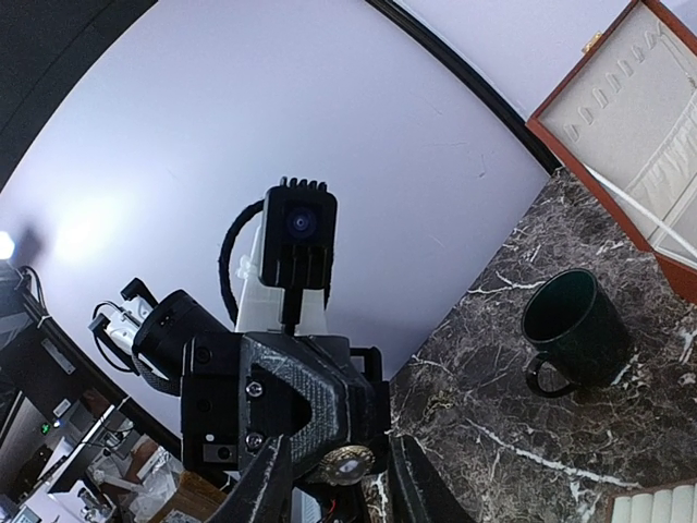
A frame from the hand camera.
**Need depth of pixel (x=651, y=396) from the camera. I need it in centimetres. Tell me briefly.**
Somewhere near 22.3 centimetres.

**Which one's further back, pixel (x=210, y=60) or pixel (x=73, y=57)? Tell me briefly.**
It would be pixel (x=73, y=57).

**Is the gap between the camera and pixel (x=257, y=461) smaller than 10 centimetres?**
Yes

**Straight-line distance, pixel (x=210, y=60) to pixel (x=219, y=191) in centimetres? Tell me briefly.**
Approximately 28.7 centimetres.

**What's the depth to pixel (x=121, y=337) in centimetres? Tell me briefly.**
Estimated at 37.1 centimetres.

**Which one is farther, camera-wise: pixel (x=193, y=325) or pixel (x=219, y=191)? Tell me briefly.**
Pixel (x=219, y=191) is deeper.

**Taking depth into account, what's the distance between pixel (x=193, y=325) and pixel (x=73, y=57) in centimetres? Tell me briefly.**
Approximately 300.2 centimetres.

